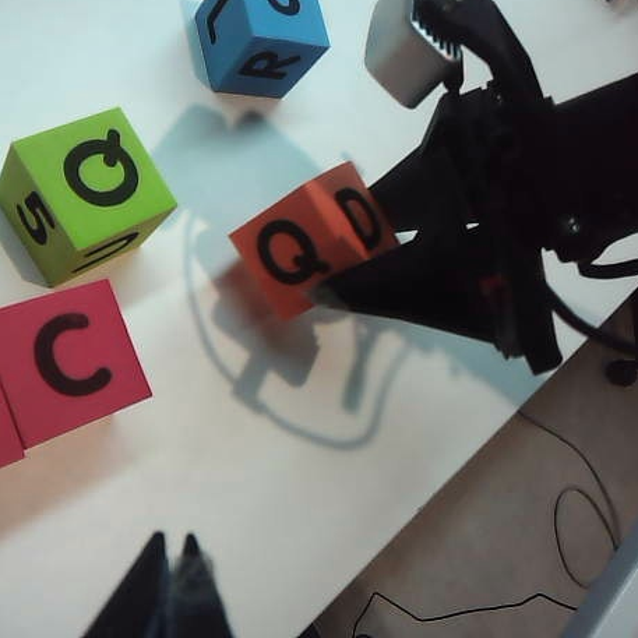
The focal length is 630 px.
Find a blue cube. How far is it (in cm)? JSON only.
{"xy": [260, 23], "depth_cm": 32.8}
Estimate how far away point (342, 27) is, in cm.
43.6
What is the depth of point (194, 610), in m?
0.079
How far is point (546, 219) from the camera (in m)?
0.233
